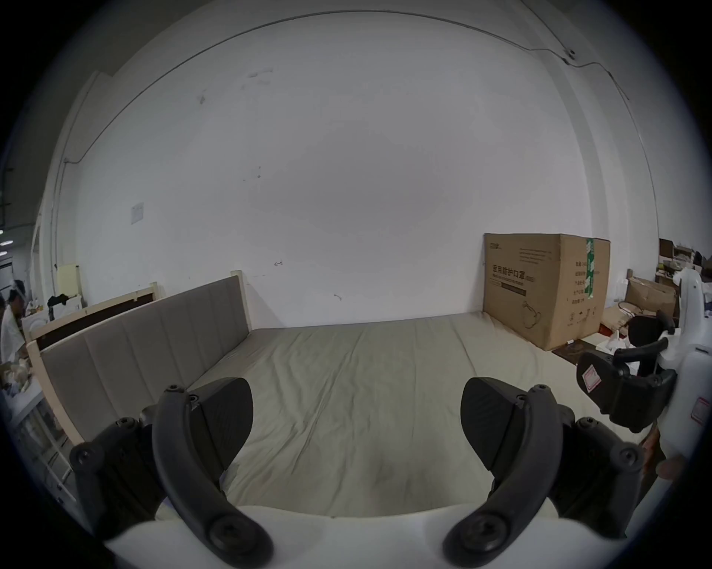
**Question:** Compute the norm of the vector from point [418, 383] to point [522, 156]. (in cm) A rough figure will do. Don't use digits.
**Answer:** one hundred fifty-nine centimetres

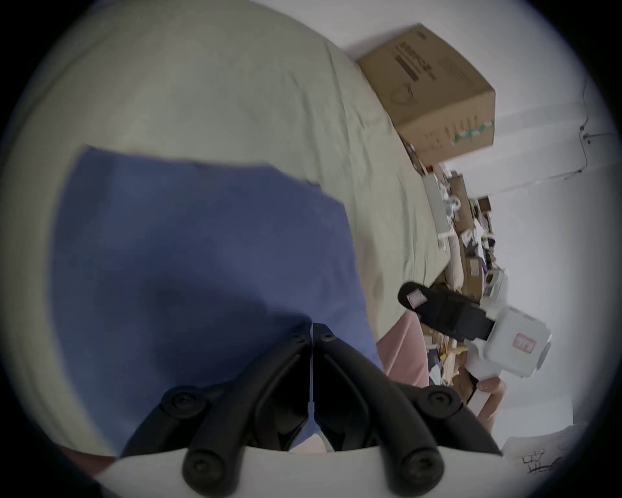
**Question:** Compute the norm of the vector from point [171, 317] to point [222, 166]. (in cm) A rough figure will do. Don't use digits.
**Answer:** eleven centimetres

